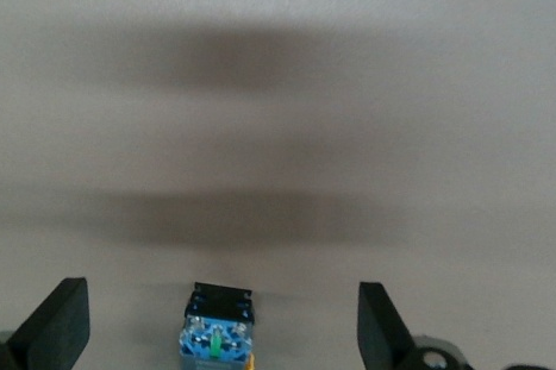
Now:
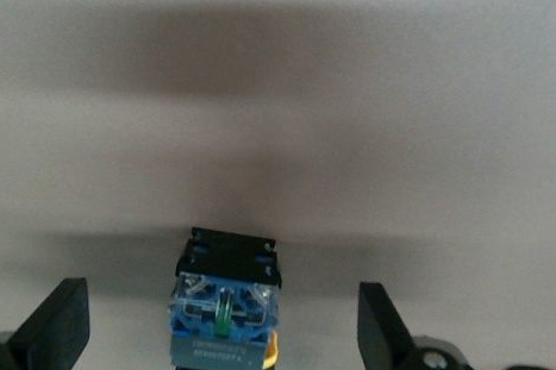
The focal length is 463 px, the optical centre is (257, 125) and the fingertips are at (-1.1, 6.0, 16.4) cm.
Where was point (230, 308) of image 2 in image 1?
[220, 338]
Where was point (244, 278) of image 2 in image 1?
[229, 318]
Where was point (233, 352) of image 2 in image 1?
[222, 368]
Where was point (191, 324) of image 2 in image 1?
[194, 348]
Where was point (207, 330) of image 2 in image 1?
[205, 352]
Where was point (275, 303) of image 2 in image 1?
[250, 335]
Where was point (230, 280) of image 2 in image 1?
[220, 319]
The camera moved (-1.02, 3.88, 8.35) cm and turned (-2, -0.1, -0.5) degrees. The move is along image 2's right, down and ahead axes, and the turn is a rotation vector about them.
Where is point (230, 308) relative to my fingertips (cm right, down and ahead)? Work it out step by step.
Match in image 1: (220, 338)
Lens distortion: small, but the point shifts too little to triangulate reliably
Depth by eye ~ 14.9 cm
Right of the camera = (x - centre x) * depth / focal length = (230 - 257) * 14.9 / 463 = -0.9 cm
Down from the camera = (y - centre y) * depth / focal length = (308 - 125) * 14.9 / 463 = 5.9 cm
From the fingertips = (right, down, depth) - fingertips = (-0.9, 5.9, 14.9) - (-1.1, 6.0, 16.4) = (0.2, -0.1, -1.5) cm
If I closed now, would that point be between the fingertips? yes
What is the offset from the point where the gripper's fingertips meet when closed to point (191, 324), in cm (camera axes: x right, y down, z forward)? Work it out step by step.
Match in image 1: (194, 348)
Lens distortion: small
With the camera's turn undone = (194, 348) rotated by (2, 0.1, 0.5) degrees = (194, 328)
Shift in y = 328 - 324 = 4 px, too small to triangulate
Depth by eye ~ 15.0 cm
Right of the camera = (x - centre x) * depth / focal length = (191 - 257) * 15.0 / 463 = -2.1 cm
Down from the camera = (y - centre y) * depth / focal length = (324 - 125) * 15.0 / 463 = 6.4 cm
From the fingertips = (right, down, depth) - fingertips = (-2.1, 6.4, 15.0) - (-1.1, 6.0, 16.4) = (-1.0, 0.4, -1.4) cm
If I closed now, would that point be between the fingertips? yes
